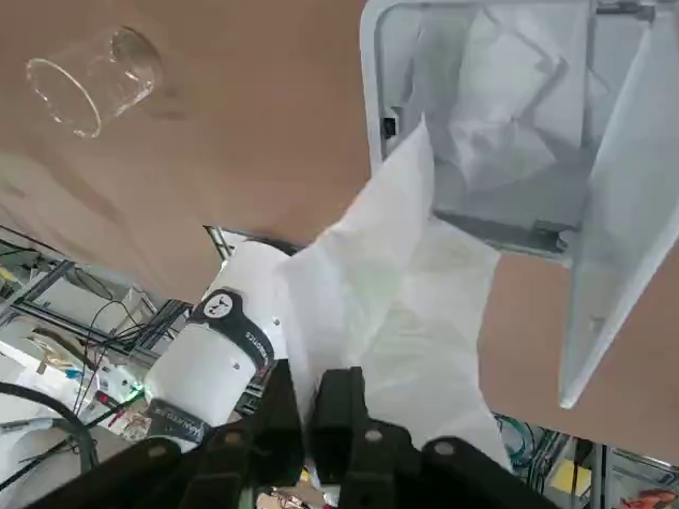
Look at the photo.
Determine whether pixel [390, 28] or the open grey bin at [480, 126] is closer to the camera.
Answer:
pixel [390, 28]
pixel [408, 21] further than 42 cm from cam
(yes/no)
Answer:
no
